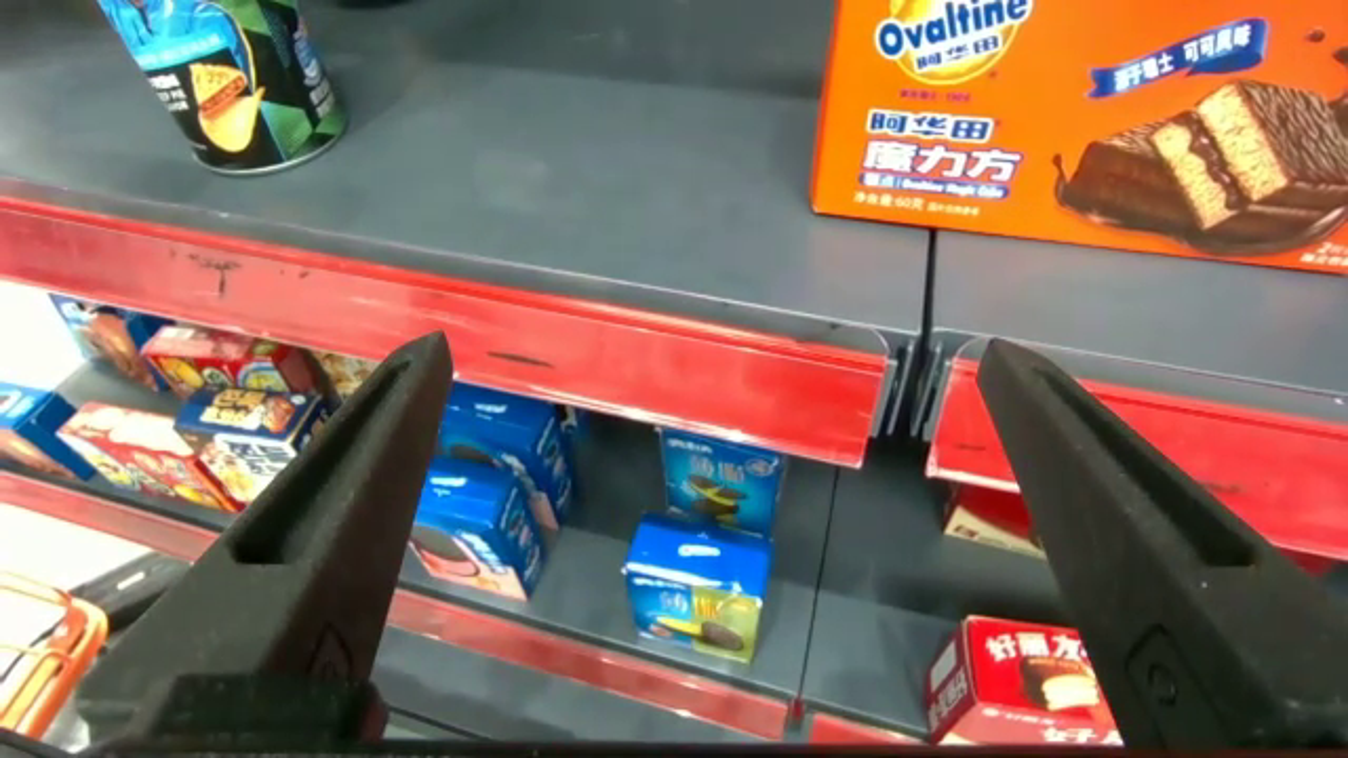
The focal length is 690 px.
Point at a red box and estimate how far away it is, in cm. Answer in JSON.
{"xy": [203, 358], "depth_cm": 64.5}
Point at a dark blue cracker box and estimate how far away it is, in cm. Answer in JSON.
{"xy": [700, 565], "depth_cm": 48.3}
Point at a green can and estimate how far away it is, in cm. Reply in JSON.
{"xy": [222, 51], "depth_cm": 26.1}
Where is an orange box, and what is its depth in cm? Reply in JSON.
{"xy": [1125, 125], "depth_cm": 20.8}
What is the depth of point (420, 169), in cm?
29.8
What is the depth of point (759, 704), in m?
0.569
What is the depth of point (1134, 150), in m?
0.213
